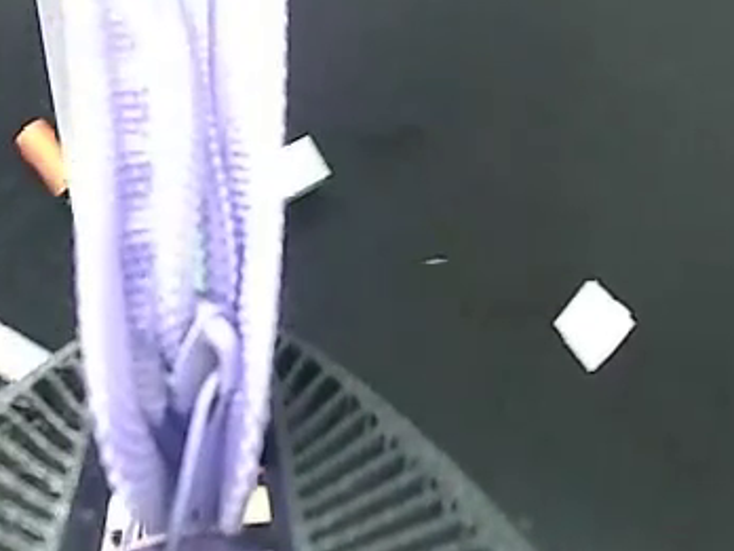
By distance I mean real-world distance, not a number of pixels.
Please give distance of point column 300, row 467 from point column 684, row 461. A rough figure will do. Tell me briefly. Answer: Estimated: 10 inches.
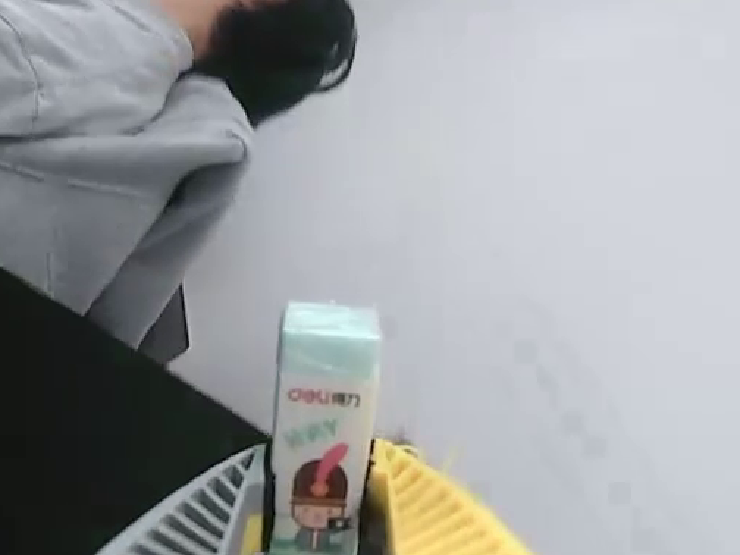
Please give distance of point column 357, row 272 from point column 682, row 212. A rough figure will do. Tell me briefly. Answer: Estimated: 15 inches.
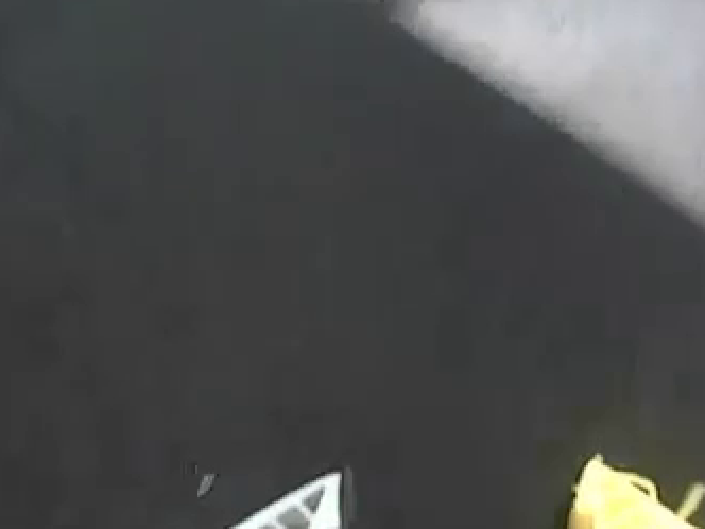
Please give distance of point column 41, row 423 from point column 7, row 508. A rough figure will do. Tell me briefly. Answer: Estimated: 1 inch.
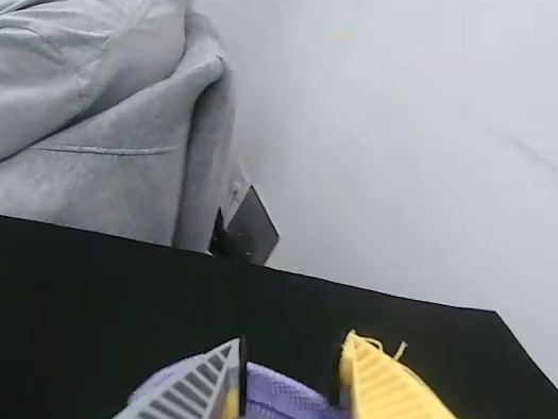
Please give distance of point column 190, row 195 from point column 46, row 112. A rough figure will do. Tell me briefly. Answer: Estimated: 7 inches.
